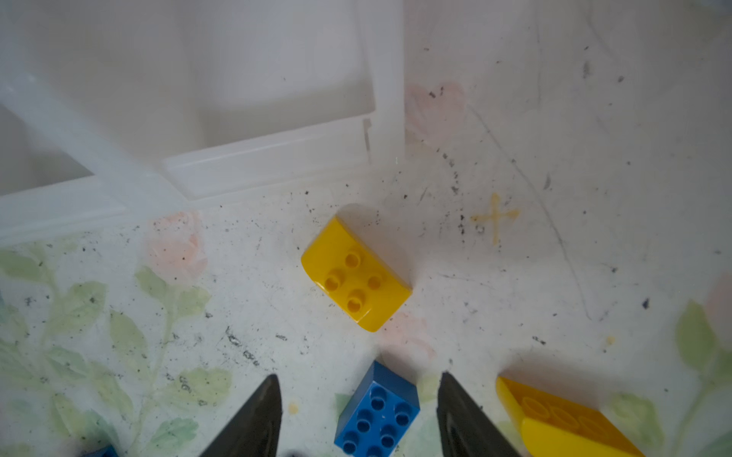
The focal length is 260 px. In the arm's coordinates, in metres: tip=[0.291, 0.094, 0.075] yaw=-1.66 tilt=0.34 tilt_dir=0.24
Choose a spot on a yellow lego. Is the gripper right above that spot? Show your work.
Yellow lego: pixel (341, 265)
Going straight down, the gripper lands at: (370, 322)
Gap right in the image ≈ -0.016 m
Gap up in the image ≈ 0.031 m
Image right, in the arm's axes = (cos(yaw), sin(yaw)) = (cos(-1.66), sin(-1.66)) = (-0.089, -0.996)
Image up, in the arm's axes = (-sin(yaw), cos(yaw)) = (0.996, -0.089)
Move = gap right × image right + gap up × image up = -0.016 × (-0.089, -0.996) + 0.031 × (0.996, -0.089) = (0.032, 0.013) m
Target = tip + move = (0.291, 0.094) + (0.032, 0.013) = (0.323, 0.107) m
Distance to move = √(0.032² + 0.013²) = 0.035 m
Lined up (within 0.02 m)? 0.035 ≥ 0.02, so no
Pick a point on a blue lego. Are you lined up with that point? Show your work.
Blue lego: pixel (379, 413)
Going straight down, the gripper lands at: (370, 322)
Gap right in the image ≈ 0.006 m
Gap up in the image ≈ -0.050 m
Image right, in the arm's axes = (cos(yaw), sin(yaw)) = (cos(-1.66), sin(-1.66)) = (-0.089, -0.996)
Image up, in the arm's axes = (-sin(yaw), cos(yaw)) = (0.996, -0.089)
Move = gap right × image right + gap up × image up = 0.006 × (-0.089, -0.996) + (-0.050) × (0.996, -0.089) = (-0.050, -0.002) m
Target = tip + move = (0.291, 0.094) + (-0.050, -0.002) = (0.241, 0.092) m
Distance to move = √((-0.050)² + (-0.002)²) = 0.050 m
Lined up (within 0.02 m)? 0.050 ≥ 0.02, so no
